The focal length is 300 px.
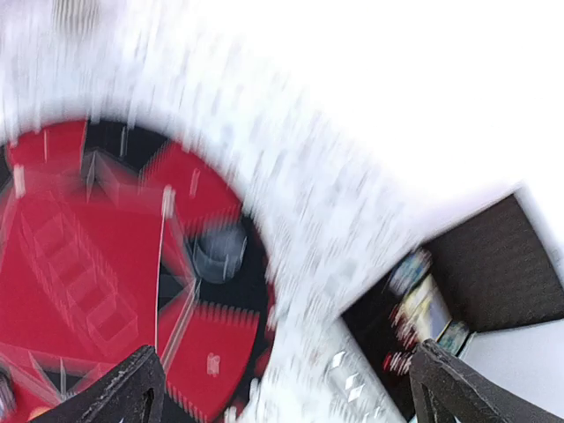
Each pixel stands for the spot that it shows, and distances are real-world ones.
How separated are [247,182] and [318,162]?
141mm

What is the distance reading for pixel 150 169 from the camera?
0.376 m

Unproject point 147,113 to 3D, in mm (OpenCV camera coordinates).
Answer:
(-211, -150, 419)

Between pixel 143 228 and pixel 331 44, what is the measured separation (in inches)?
16.32

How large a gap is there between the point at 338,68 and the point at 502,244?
38.0cm

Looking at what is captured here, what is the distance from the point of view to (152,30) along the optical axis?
516mm

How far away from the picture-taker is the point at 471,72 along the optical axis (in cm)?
33.2

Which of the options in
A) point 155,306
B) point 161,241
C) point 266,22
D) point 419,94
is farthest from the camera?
point 266,22

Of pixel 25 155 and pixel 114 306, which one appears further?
pixel 25 155

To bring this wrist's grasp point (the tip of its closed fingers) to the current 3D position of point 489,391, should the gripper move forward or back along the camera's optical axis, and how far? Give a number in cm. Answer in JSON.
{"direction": "back", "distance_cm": 3.9}

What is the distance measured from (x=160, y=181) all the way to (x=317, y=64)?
0.341 meters

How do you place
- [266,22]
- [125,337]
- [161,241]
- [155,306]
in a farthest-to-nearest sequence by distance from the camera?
[266,22] → [161,241] → [155,306] → [125,337]

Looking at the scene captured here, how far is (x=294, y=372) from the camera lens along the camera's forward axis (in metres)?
0.329

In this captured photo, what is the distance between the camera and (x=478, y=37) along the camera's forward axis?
29.7 centimetres

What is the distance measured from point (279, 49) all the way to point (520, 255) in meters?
0.539

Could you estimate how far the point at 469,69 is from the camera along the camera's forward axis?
33.1 centimetres

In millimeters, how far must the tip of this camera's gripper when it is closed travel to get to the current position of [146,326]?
258

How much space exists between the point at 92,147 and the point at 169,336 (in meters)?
0.273

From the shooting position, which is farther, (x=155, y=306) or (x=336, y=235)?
(x=336, y=235)

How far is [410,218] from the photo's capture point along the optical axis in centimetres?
52.9

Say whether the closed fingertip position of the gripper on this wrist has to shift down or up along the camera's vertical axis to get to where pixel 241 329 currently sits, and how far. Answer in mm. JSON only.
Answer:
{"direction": "down", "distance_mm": 86}

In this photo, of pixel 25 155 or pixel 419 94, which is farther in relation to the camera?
pixel 419 94

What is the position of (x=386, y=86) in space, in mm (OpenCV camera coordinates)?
(165, -197, 435)

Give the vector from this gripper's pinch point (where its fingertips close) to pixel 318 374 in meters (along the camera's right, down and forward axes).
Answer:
(0.043, 0.154, 0.244)

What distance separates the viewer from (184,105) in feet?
1.487

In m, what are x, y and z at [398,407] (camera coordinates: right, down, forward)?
(0.157, 0.269, 0.327)

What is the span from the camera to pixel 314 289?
39.3 cm
